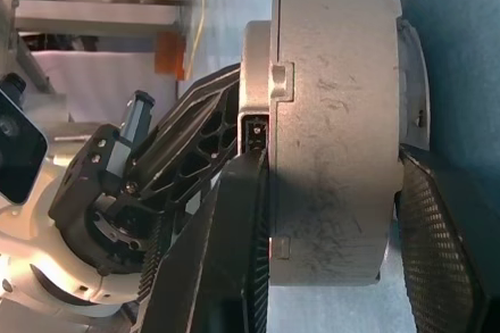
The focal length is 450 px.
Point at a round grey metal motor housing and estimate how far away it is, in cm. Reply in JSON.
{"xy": [323, 69], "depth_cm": 8.8}
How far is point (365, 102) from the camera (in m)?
0.086
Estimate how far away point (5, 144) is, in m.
0.172
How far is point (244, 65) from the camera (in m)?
0.101
